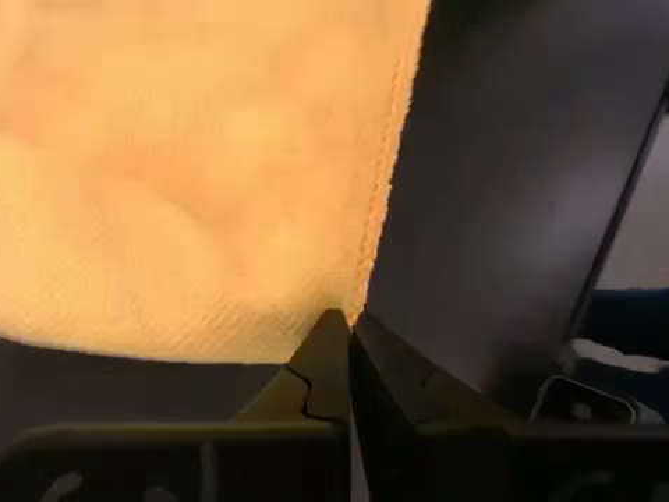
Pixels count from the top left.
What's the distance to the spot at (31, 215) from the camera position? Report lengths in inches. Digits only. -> 4.5
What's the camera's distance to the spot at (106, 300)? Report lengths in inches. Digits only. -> 4.5
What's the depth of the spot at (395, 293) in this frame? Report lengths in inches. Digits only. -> 7.8
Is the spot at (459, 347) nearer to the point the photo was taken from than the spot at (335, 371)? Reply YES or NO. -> NO.
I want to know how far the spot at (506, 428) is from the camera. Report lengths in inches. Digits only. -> 1.5
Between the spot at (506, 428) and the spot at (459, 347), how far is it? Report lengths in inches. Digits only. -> 7.2
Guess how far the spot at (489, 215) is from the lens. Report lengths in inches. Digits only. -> 8.5
